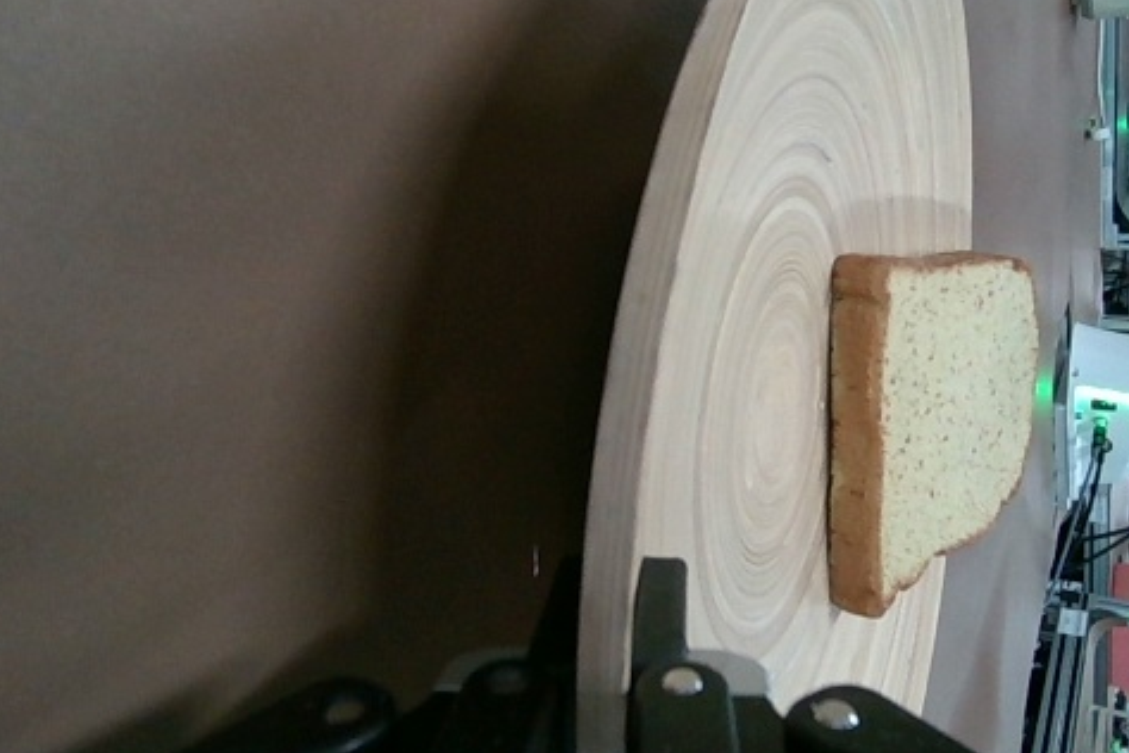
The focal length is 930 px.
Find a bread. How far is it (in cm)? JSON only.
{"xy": [932, 334], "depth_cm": 30.3}
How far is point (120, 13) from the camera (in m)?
0.110
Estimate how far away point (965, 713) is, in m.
0.619
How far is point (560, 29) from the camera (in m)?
0.189
